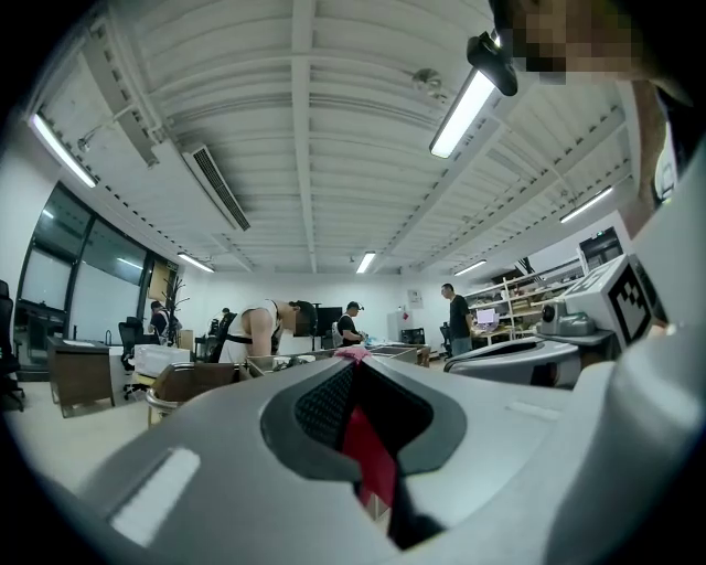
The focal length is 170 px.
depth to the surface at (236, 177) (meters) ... 1.576
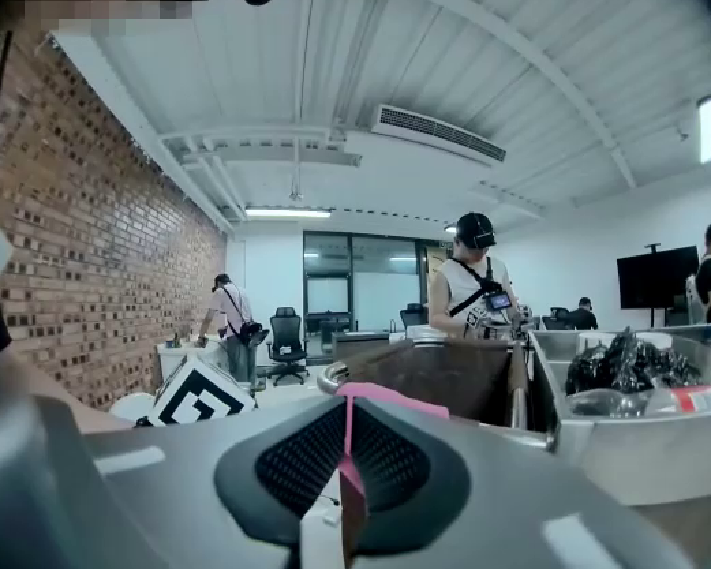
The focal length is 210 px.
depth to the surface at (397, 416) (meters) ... 0.080
